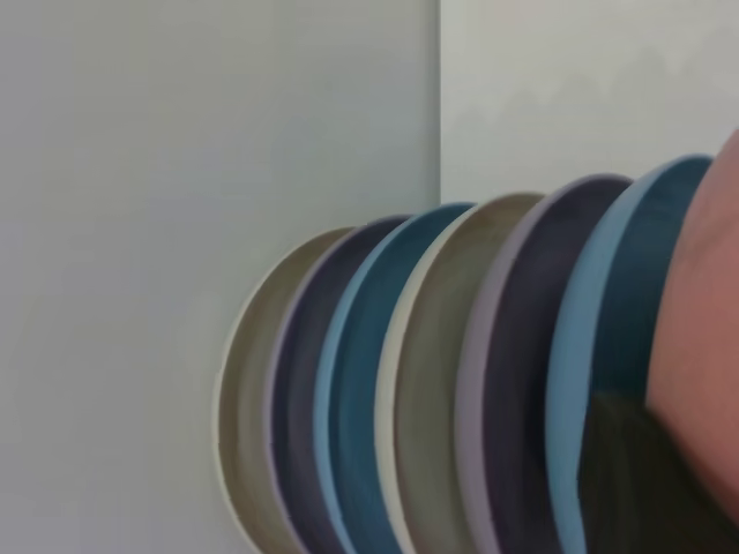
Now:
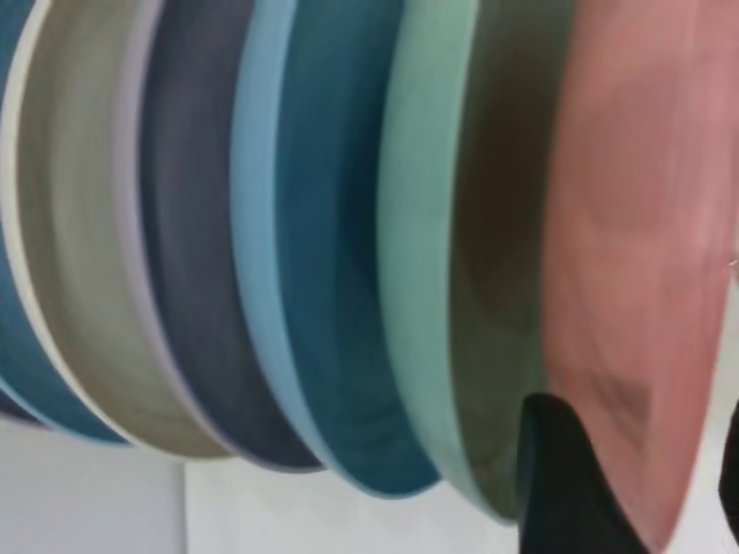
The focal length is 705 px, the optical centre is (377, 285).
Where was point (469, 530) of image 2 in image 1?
out of view
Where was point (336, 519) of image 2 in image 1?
out of view
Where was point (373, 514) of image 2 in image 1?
out of view
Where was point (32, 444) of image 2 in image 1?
out of view
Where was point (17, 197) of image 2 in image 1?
[390, 416]
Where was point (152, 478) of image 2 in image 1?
out of view
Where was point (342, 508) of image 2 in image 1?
out of view
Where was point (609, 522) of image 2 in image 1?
on the gripper
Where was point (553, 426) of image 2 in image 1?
on the gripper
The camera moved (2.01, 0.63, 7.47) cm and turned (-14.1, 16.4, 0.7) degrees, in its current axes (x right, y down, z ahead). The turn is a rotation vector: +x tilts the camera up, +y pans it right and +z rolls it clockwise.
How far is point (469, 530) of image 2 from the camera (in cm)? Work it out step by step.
Same point in image 1: out of view, so can't triangulate
Depth by eye ≈ 38.2 cm
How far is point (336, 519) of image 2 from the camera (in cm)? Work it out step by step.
Same point in image 1: out of view, so can't triangulate
Depth by eye ≈ 41.8 cm
